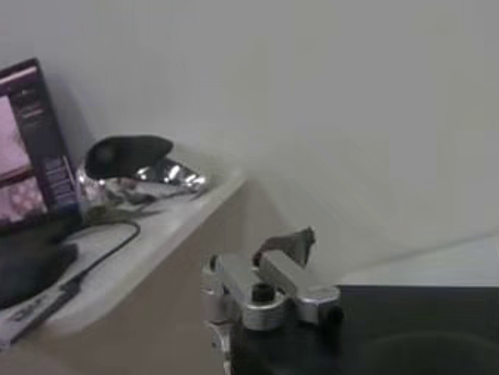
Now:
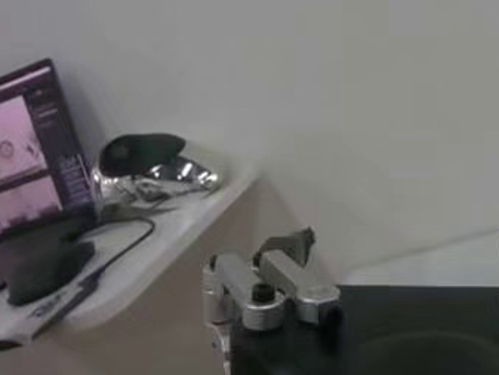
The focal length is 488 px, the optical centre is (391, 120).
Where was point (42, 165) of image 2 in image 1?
[26, 166]
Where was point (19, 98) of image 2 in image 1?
[4, 98]
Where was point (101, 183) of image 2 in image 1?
[86, 185]
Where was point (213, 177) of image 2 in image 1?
[201, 179]
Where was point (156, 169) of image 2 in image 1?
[142, 172]
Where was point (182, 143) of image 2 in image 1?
[170, 145]
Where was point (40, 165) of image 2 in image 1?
[25, 166]
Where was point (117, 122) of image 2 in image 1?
[104, 123]
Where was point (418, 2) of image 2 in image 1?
[408, 7]
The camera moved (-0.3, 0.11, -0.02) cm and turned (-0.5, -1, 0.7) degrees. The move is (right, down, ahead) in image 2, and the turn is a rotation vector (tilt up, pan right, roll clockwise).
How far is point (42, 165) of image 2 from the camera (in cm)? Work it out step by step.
Match in image 1: (26, 166)
Lens distortion: too large to triangulate
Depth ≈ 76.1 cm
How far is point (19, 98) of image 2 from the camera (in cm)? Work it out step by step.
Match in image 1: (4, 98)
Lens distortion: too large to triangulate
Depth ≈ 75.2 cm
